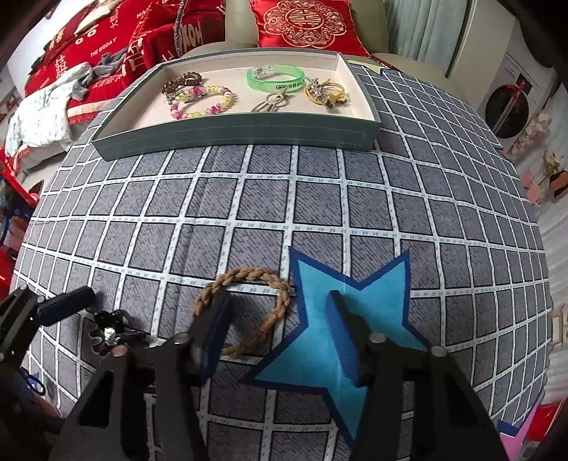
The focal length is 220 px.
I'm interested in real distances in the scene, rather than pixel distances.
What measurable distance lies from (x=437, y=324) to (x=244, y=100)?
0.28 metres

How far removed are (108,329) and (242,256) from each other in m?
0.10

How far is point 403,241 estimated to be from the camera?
0.14 meters

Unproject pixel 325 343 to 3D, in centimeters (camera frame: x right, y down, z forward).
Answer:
(2.7, 5.9, 11.5)

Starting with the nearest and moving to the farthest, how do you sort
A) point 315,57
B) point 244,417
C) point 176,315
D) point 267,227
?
point 244,417, point 176,315, point 267,227, point 315,57

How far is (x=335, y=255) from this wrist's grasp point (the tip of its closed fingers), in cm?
4.6

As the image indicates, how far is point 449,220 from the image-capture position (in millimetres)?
148

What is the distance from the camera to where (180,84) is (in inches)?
8.77

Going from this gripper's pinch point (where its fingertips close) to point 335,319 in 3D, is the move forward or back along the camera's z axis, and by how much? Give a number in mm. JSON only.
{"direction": "back", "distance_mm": 26}

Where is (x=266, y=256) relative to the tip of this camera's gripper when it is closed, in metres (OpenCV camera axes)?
(-0.008, -0.027, 0.008)

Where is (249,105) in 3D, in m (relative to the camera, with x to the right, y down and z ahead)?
(-0.032, -0.148, 0.202)

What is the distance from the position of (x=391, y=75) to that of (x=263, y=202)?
0.38 m

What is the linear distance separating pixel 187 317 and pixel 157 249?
54mm

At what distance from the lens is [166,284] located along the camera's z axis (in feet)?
0.42

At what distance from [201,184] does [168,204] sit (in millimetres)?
31

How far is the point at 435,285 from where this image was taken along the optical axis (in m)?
0.13

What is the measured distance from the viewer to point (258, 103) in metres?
0.20

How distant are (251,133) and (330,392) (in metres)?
0.20

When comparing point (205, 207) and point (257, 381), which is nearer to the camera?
point (257, 381)

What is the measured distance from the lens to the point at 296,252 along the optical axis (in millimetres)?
138

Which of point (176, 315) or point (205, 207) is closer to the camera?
point (176, 315)

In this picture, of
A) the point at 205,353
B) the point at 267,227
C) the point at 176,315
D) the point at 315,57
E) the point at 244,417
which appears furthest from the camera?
the point at 315,57

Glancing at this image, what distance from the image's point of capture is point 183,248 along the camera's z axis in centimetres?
14.0

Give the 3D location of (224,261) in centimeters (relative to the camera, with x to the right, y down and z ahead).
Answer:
(-3.4, 1.2, 13.6)

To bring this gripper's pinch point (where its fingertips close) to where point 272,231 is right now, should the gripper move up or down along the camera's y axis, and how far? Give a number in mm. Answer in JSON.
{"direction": "up", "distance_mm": 44}

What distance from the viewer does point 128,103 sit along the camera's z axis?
0.20 metres

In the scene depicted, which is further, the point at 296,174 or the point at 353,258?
the point at 296,174
